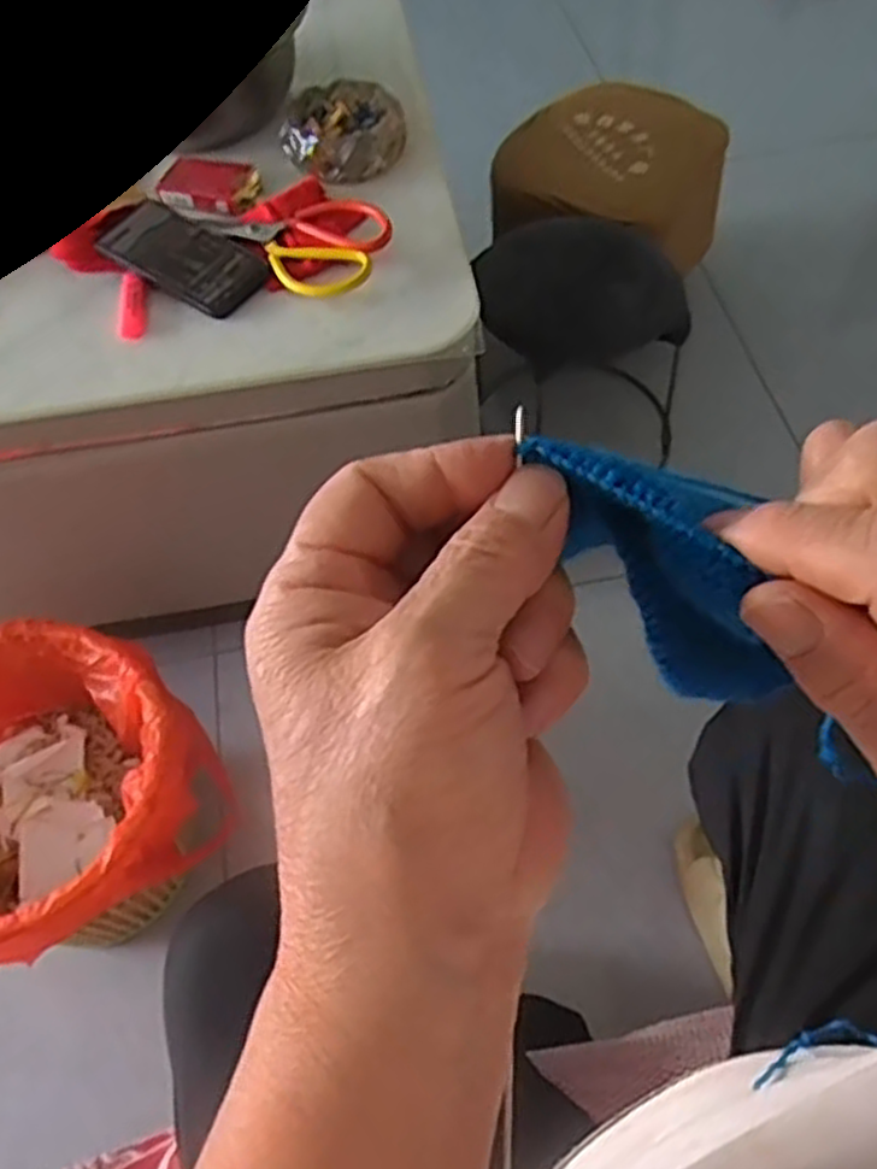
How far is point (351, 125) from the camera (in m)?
0.897
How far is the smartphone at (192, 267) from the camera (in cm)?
83.0
